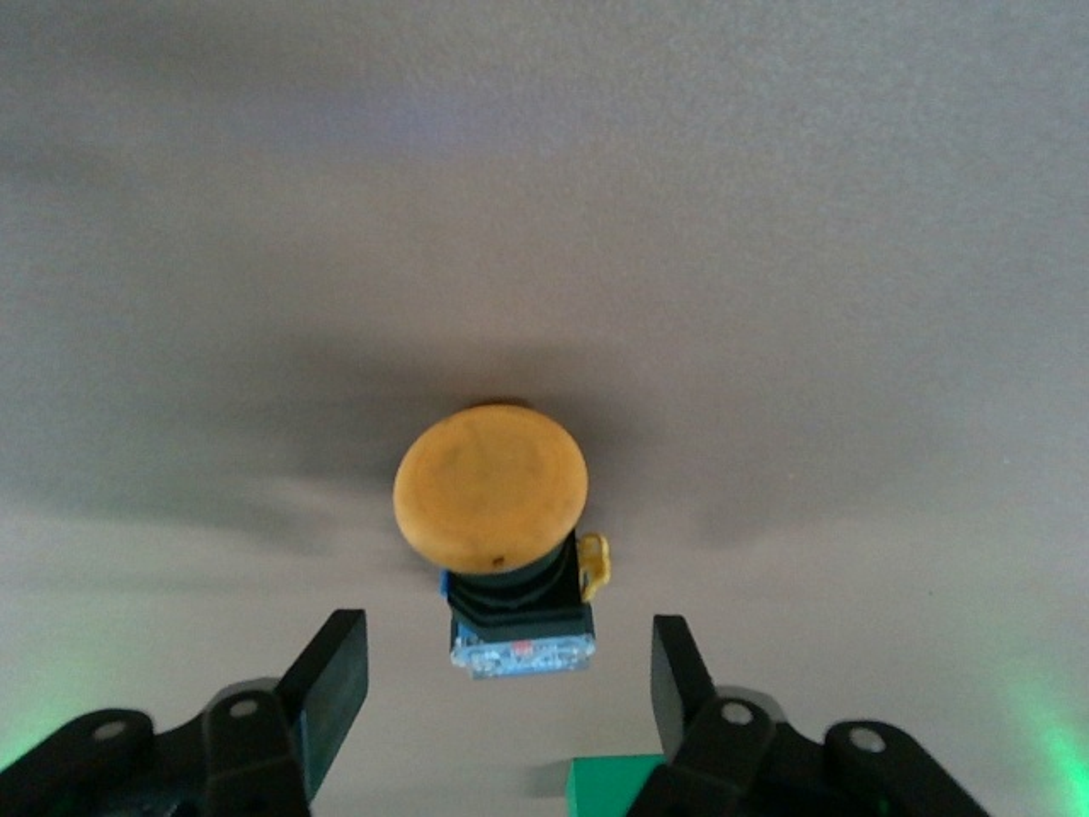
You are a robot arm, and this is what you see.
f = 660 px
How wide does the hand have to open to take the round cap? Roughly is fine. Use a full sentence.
The true width of the round cap is 4 cm.
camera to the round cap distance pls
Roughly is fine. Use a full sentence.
The distance between the lens and the round cap is 12 cm.
